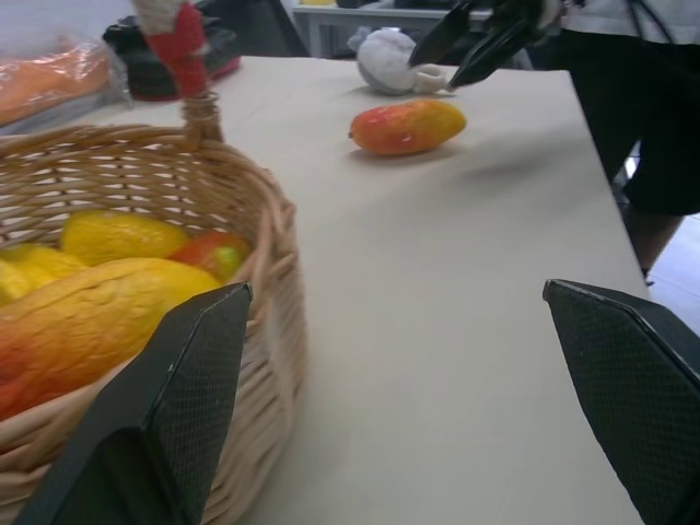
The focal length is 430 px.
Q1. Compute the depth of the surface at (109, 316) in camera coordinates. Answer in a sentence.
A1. The surface at (109, 316) sits 0.13 m from the camera.

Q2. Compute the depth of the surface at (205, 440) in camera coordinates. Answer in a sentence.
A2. The surface at (205, 440) sits 0.07 m from the camera.

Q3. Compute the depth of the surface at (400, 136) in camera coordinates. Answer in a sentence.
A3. The surface at (400, 136) sits 0.40 m from the camera.

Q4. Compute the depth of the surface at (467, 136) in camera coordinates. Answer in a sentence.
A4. The surface at (467, 136) sits 0.45 m from the camera.

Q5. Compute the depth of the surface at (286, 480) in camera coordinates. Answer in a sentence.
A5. The surface at (286, 480) sits 0.18 m from the camera.

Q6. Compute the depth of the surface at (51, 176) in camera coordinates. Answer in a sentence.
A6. The surface at (51, 176) sits 0.24 m from the camera.

